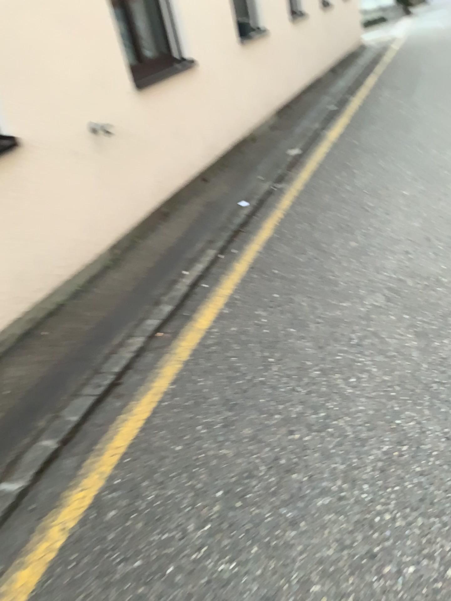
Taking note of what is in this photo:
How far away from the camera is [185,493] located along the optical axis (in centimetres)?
169

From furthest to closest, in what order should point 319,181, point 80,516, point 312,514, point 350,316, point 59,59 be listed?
point 319,181, point 59,59, point 350,316, point 80,516, point 312,514

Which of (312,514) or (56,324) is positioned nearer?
(312,514)

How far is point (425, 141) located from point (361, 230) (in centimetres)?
212

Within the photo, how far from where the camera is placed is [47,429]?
2.11 metres

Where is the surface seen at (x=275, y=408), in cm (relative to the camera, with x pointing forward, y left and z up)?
(196, -20, -45)

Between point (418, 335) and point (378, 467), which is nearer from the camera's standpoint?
point (378, 467)

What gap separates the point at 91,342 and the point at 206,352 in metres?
0.65

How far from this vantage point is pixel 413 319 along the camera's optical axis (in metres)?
2.27

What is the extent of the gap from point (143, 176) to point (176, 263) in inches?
35.9

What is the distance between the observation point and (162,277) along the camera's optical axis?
3.27 meters

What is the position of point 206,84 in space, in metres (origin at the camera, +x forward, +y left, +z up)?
(4.93, 0.17, 2.06)

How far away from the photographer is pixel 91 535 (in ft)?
5.33

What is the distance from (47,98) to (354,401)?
243 cm

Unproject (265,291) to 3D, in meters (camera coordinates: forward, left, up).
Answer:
(2.86, -0.23, 0.02)

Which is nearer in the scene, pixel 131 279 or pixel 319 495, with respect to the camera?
pixel 319 495

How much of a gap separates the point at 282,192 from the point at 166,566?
3.41m

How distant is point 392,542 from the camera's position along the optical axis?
1360mm

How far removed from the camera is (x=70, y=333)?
2.76 m

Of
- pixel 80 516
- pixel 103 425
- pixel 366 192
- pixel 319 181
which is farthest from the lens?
pixel 319 181

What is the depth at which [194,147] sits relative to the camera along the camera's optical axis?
4.76m

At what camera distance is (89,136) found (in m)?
3.29

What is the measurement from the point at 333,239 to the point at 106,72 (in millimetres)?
1943
